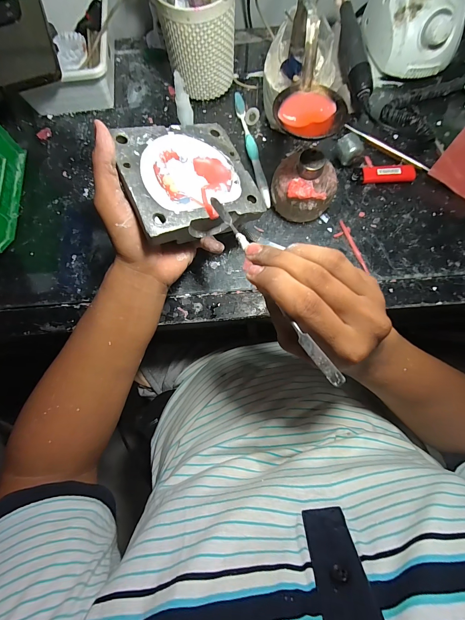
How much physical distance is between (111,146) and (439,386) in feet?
1.246

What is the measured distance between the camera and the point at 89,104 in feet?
1.291

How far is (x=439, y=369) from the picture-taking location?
0.270m

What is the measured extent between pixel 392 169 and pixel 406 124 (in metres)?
0.073

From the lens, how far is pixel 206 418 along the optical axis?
331 mm

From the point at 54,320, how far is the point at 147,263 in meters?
0.161

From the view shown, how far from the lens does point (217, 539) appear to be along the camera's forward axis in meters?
0.192

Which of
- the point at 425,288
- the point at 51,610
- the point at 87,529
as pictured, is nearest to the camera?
the point at 51,610

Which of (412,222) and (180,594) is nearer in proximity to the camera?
(180,594)

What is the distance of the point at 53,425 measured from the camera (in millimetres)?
267

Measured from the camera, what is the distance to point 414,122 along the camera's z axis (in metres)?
0.362

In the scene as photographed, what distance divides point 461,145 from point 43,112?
0.587 metres

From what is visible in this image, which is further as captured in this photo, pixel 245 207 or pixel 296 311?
pixel 245 207

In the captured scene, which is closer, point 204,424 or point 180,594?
point 180,594

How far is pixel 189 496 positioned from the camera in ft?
0.761

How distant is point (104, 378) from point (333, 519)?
0.784 ft

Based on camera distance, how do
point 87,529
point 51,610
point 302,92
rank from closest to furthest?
point 51,610, point 87,529, point 302,92

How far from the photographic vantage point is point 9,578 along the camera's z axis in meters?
0.205

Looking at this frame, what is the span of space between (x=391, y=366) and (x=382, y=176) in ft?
0.832

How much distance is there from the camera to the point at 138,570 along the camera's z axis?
0.190 meters

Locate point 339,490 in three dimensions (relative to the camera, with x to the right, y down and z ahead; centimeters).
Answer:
(8.8, 14.9, 22.5)

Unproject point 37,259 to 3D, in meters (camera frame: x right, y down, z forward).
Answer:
(-0.249, -0.064, 0.345)

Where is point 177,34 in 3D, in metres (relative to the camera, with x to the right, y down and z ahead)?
(-0.066, -0.331, 0.325)
